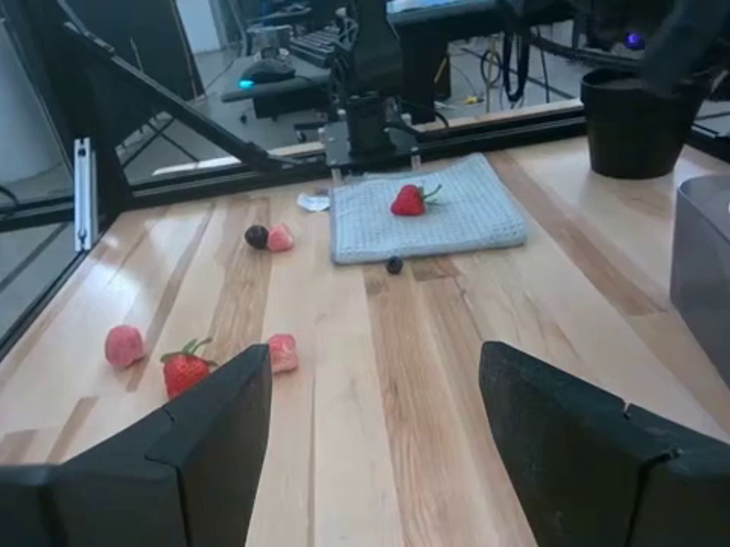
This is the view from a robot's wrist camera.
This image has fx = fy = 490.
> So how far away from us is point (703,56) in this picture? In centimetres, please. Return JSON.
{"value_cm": 21.9}
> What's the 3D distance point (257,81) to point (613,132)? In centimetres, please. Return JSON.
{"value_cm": 69.3}
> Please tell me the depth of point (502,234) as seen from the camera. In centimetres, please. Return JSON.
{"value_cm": 45.6}
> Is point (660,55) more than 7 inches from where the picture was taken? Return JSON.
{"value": true}
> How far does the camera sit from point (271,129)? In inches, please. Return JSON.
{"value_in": 40.1}
